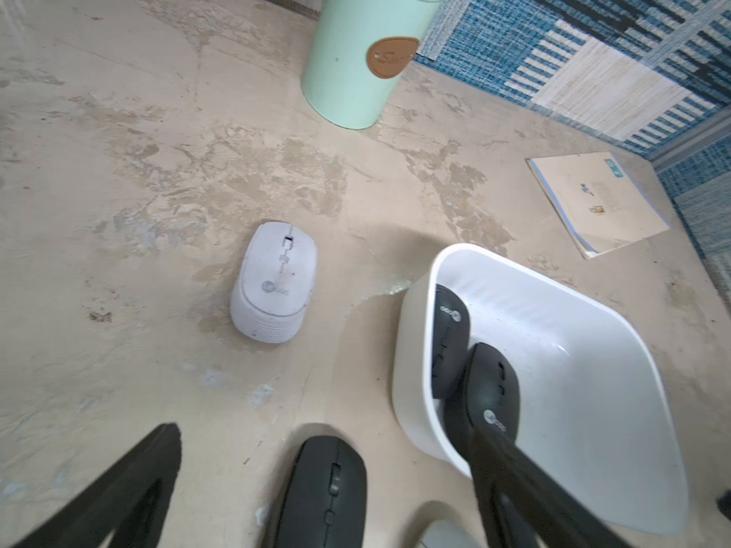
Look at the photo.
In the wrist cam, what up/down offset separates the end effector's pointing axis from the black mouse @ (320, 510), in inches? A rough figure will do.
Target offset 5 inches down.
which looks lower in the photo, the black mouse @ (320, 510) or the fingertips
The black mouse @ (320, 510) is lower in the photo.
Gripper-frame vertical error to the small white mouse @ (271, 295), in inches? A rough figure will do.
It's 1 inch down.
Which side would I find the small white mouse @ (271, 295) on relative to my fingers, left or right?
Looks like left.
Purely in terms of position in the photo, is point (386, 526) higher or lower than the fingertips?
Point (386, 526) is lower in the photo.
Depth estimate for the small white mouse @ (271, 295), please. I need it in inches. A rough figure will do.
Roughly 9 inches.
